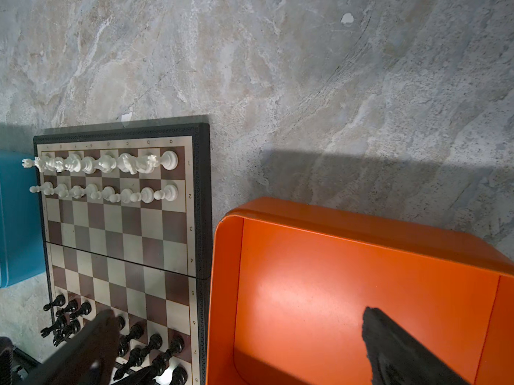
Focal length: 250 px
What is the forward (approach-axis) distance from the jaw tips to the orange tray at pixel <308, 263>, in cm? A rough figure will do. around 10 centimetres
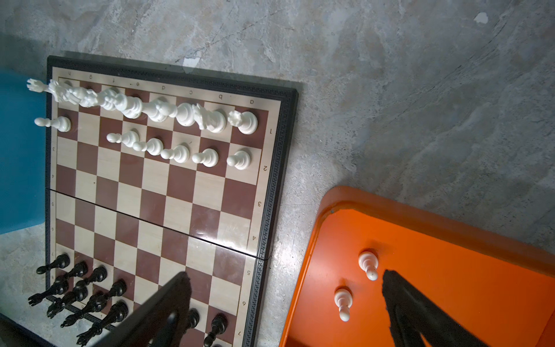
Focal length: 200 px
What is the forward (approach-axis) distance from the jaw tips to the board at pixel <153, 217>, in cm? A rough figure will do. around 10 centimetres
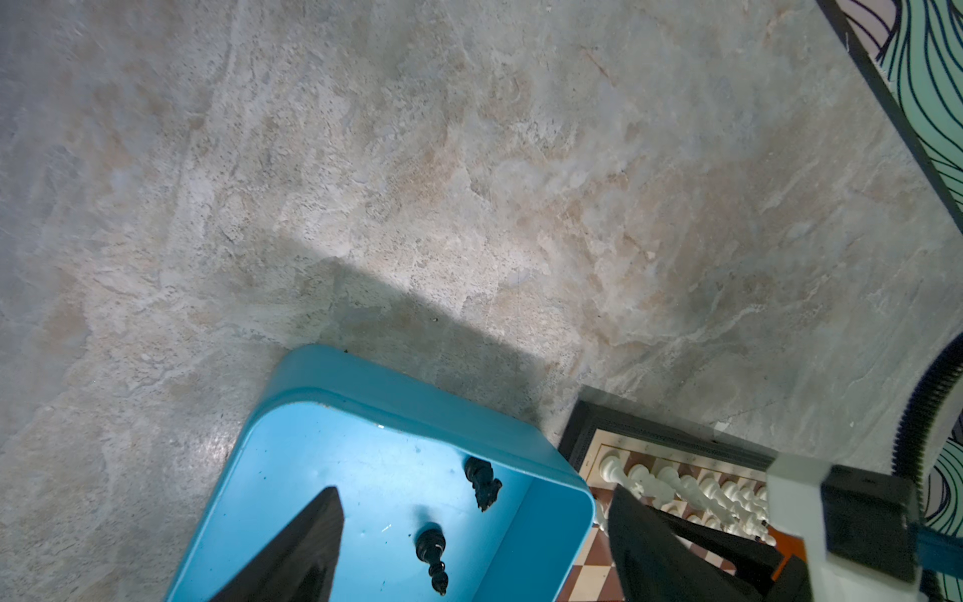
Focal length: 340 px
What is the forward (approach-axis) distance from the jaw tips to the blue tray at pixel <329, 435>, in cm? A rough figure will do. around 8 centimetres
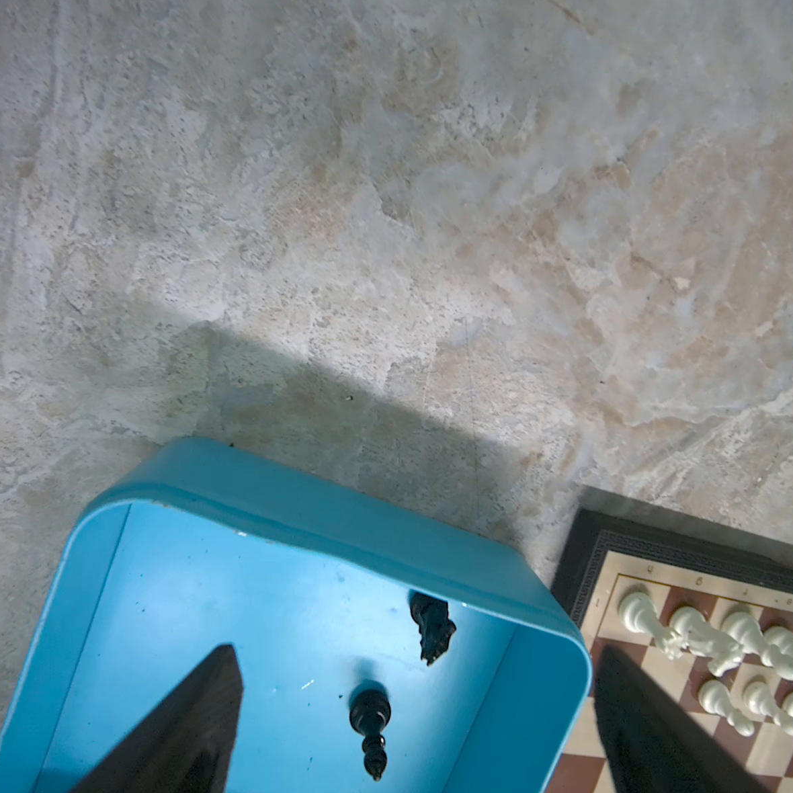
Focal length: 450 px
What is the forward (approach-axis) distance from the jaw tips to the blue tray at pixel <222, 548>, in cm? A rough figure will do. around 9 centimetres
